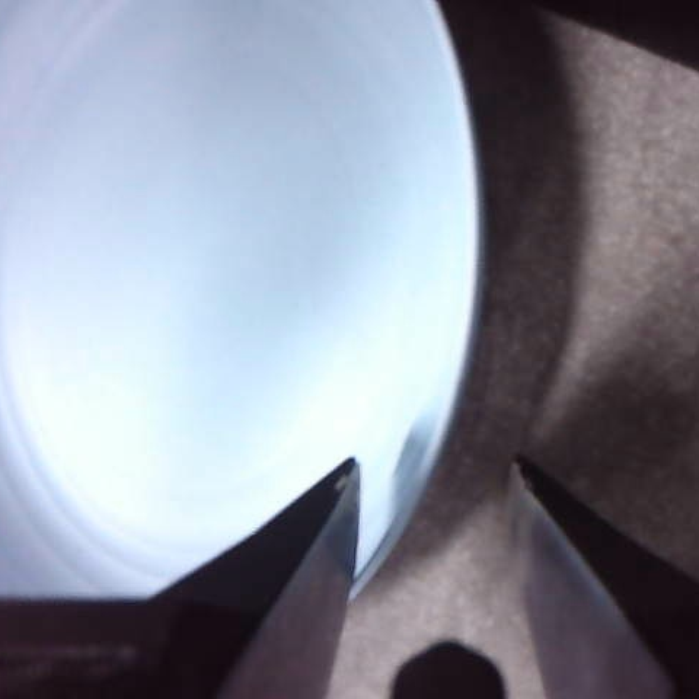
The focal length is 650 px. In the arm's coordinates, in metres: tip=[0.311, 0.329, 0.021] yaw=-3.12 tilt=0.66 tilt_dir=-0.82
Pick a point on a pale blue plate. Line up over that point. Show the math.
Pale blue plate: pixel (210, 264)
Going straight down, the gripper lands at: (437, 474)
Gap right in the picture ≈ -0.061 m
Gap up in the picture ≈ 0.048 m
Picture right, in the arm's axes = (cos(yaw), sin(yaw)) = (cos(-3.12), sin(-3.12)) = (-1.000, -0.022)
Picture up, in the arm's axes = (-sin(yaw), cos(yaw)) = (0.022, -1.000)
Move = gap right × picture right + gap up × picture up = -0.061 × (-1.000, -0.022) + 0.048 × (0.022, -1.000) = (0.062, -0.047) m
Goal = tip + move = (0.311, 0.329) + (0.062, -0.047) = (0.373, 0.282) m
Distance to move = √(0.062² + (-0.047)²) = 0.078 m
Lined up already (within 0.02 m)? 0.078 ≥ 0.02, so no
